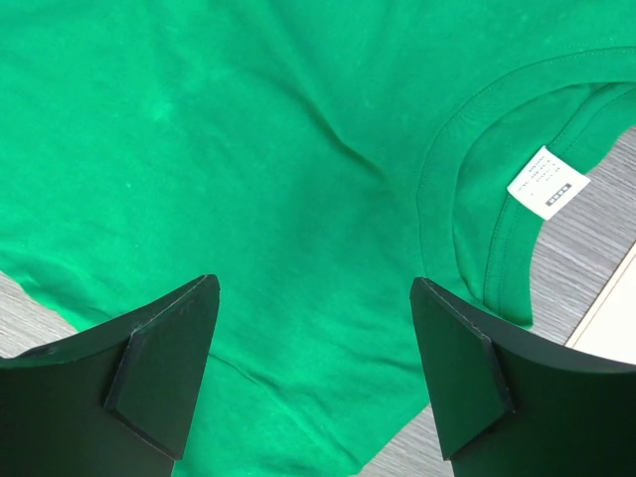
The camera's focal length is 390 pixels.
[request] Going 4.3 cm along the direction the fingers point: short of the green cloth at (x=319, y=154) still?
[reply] Yes.
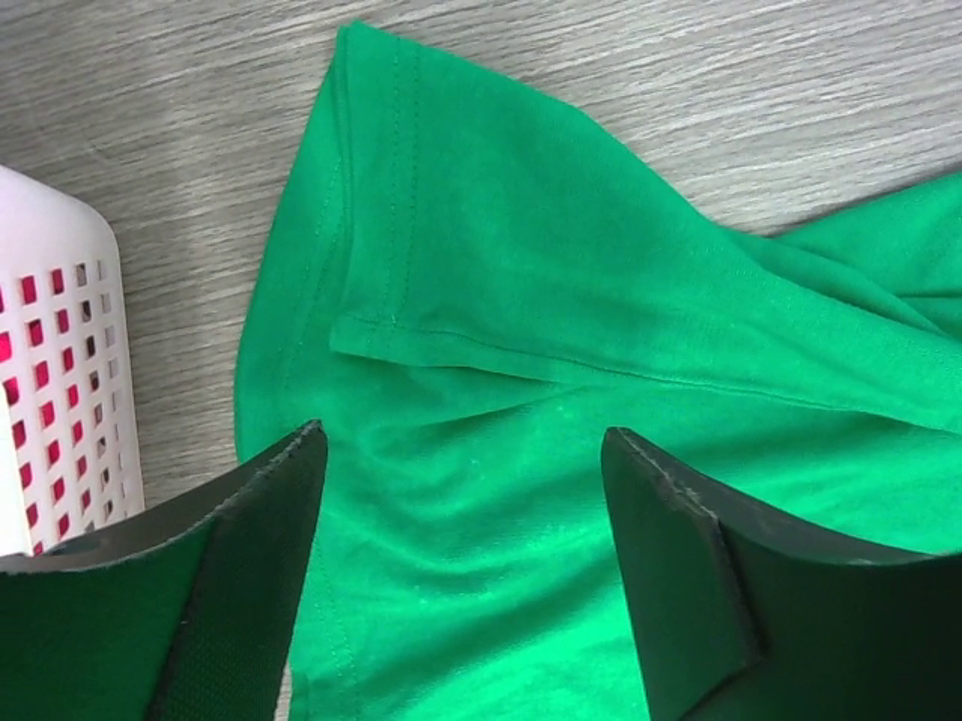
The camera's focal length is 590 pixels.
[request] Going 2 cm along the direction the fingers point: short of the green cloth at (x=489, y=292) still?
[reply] Yes.
